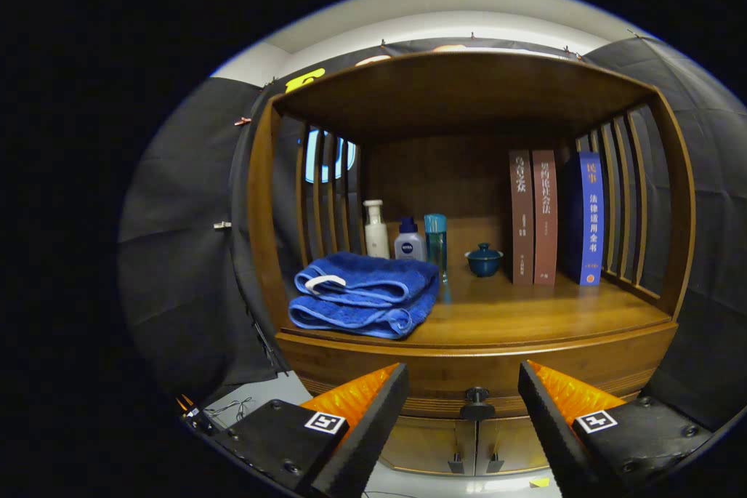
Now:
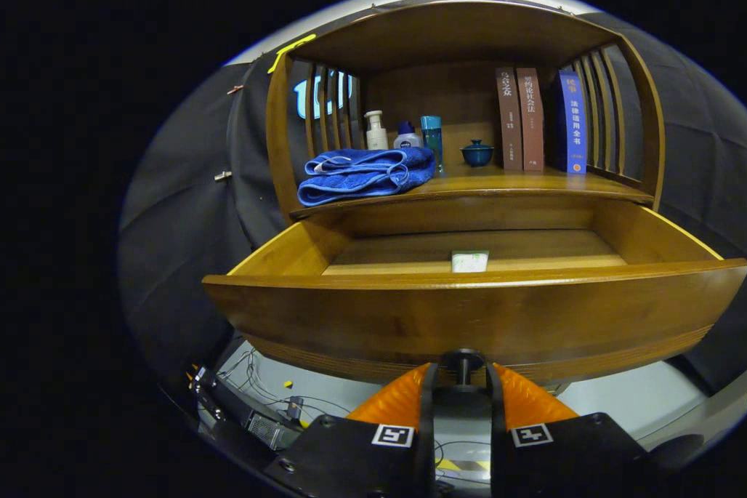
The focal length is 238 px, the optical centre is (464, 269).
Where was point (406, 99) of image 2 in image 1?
[410, 180]
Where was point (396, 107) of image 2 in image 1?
[398, 189]
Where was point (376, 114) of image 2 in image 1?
[376, 205]
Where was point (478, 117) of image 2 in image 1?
[487, 209]
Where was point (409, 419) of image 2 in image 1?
on the gripper
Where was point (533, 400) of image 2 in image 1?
on the gripper
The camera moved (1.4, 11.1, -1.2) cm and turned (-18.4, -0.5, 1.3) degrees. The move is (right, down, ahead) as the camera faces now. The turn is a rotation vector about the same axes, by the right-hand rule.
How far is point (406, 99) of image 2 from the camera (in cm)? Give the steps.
Same point in image 1: (410, 180)
Lens distortion: too large to triangulate
Estimated depth ~ 43.1 cm
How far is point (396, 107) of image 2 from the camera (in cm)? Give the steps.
Same point in image 1: (398, 189)
Lens distortion: too large to triangulate
Estimated depth ~ 44.4 cm
